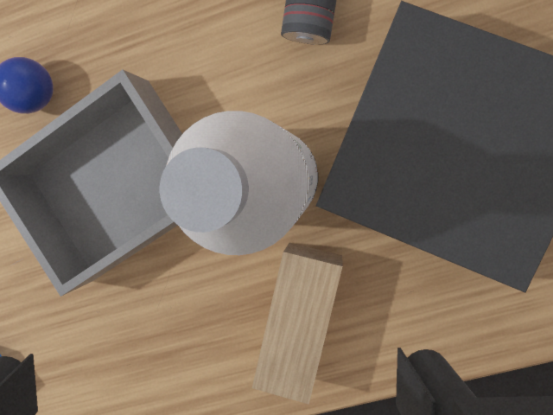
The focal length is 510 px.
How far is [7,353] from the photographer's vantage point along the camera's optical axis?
1.321 feet

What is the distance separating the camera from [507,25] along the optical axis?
33.6cm

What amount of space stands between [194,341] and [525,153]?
10.17 inches

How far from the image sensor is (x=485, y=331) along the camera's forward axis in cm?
35.5

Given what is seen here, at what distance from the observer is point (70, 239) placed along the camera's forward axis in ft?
1.256

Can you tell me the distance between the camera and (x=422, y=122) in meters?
0.297

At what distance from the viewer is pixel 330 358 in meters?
0.370

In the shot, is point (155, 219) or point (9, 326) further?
point (9, 326)

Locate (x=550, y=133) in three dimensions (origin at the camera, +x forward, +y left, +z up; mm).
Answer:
(290, -154, 42)

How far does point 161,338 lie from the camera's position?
0.385m

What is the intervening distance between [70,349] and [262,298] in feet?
0.524

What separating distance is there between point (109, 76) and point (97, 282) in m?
0.156

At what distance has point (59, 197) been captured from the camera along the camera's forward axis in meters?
0.383

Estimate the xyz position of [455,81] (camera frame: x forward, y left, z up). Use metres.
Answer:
(0.293, -0.103, 0.072)

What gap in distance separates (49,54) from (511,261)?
0.348m
